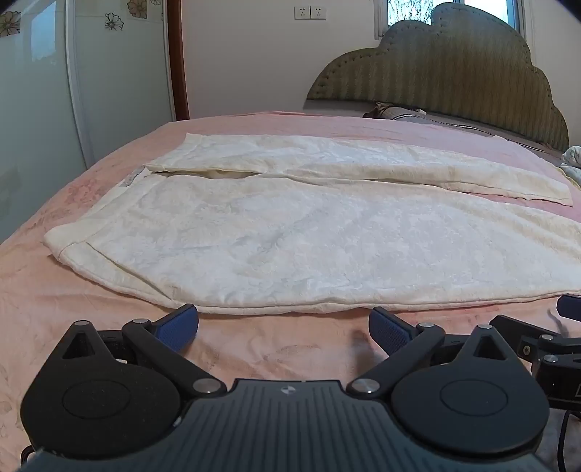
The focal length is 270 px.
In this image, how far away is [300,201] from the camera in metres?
0.250

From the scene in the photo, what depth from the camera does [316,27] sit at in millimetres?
1099

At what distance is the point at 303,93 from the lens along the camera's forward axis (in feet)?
4.357

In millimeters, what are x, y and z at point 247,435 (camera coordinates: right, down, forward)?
(-8, 39, 44)

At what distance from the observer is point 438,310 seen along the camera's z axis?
14.8cm

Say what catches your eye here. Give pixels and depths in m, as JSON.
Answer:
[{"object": "headboard", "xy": [454, 73], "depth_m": 1.113}, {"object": "pink bed", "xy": [254, 356], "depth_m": 0.130}]

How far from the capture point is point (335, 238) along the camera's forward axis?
20.5cm

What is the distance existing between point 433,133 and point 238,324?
677 millimetres

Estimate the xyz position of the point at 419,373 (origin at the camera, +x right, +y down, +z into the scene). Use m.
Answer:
(0.036, 0.035, 0.062)

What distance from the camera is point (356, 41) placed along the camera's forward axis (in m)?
1.129

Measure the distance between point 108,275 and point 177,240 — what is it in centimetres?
6.3

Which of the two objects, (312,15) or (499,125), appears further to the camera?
(499,125)

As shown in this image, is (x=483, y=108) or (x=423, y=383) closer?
(x=423, y=383)

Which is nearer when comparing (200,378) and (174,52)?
(200,378)

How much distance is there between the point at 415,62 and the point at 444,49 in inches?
8.91

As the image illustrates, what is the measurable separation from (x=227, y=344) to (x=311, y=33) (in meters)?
1.552

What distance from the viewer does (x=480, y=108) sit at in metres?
1.199

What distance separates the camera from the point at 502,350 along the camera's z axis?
0.064 meters
